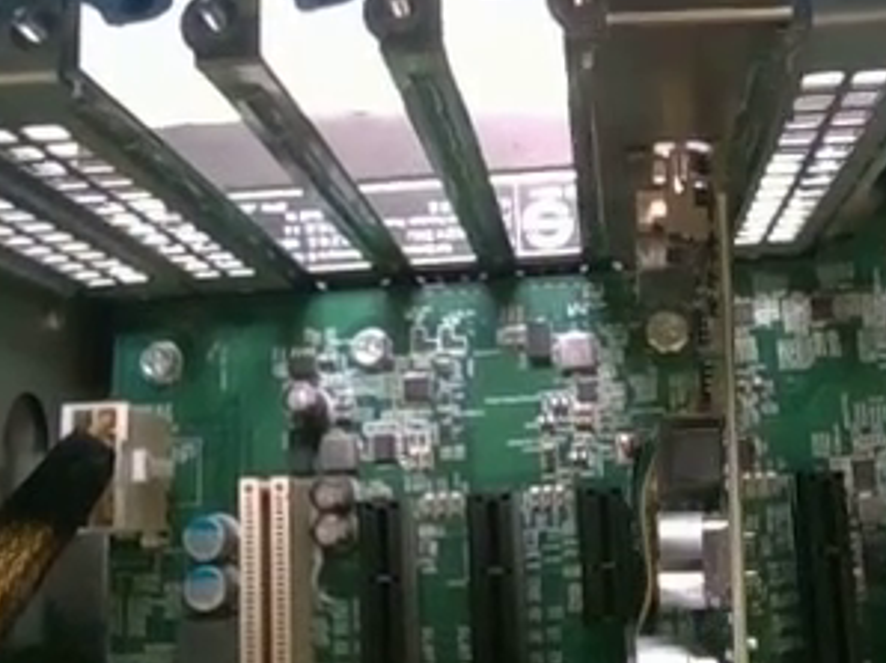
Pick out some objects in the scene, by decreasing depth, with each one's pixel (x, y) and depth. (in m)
cylindrical capacitor: [206, 536], 0.218 m
cylindrical capacitor: [212, 590], 0.215 m

